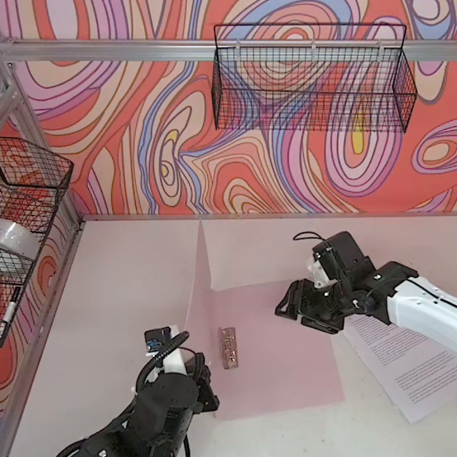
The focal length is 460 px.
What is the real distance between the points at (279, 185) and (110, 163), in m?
0.42
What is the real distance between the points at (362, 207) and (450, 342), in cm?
74.3
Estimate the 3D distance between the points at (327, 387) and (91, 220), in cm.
77.9
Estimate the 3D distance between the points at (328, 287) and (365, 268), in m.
0.09
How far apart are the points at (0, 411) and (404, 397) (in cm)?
81.3
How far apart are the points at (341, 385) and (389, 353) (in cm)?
13.5
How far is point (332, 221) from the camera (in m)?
1.27
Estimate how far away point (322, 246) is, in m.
0.71
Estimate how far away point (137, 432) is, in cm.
56.5
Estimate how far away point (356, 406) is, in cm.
90.3
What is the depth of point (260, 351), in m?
0.97
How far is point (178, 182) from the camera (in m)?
1.20
